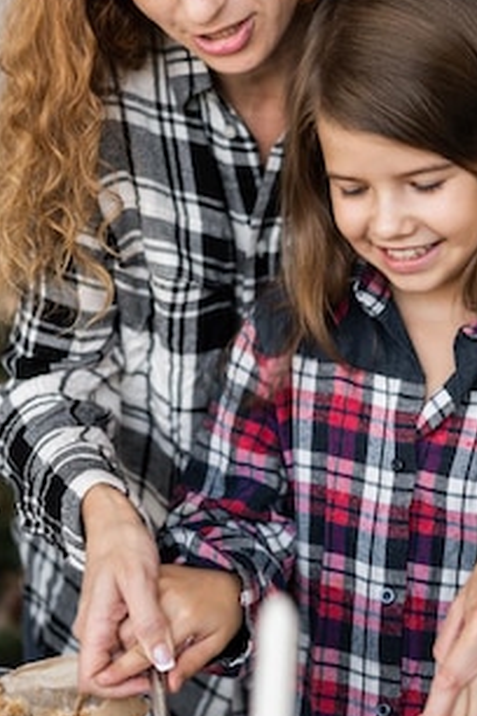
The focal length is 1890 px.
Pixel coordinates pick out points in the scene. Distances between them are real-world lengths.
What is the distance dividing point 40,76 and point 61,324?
27cm

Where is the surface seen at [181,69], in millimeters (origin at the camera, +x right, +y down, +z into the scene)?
(-62, -315, 2065)

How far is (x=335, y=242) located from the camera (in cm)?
195

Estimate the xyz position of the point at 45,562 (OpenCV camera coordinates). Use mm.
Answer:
(-233, 248, 2287)

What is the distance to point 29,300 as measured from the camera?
2.04 metres

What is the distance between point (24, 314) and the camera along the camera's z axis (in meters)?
2.05

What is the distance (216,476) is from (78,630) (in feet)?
1.09

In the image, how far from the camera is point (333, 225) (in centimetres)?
195

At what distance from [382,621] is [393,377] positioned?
0.25m

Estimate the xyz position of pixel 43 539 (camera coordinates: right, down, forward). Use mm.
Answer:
(-228, 212, 2207)

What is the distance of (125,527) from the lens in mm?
1765

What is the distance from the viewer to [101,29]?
1999mm

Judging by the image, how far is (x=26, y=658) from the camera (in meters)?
2.34

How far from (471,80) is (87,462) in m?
0.53

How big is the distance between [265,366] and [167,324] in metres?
0.13

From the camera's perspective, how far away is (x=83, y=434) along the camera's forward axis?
194cm

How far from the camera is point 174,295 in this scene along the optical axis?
2.06 meters

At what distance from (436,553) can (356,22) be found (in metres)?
0.53
